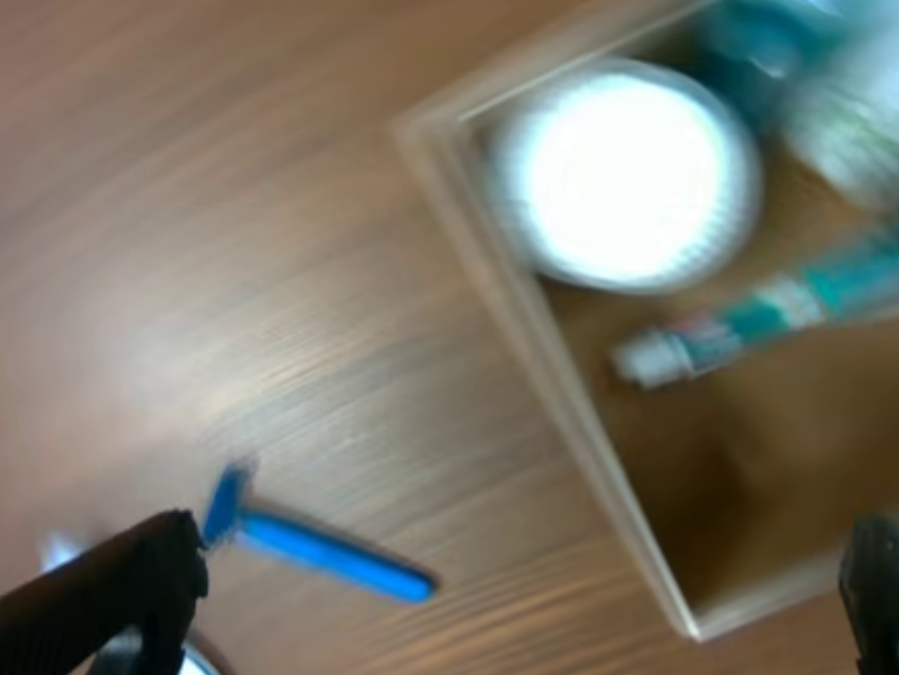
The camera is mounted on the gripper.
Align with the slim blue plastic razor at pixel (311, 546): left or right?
left

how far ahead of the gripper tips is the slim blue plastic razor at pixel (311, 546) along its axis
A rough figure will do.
15 centimetres

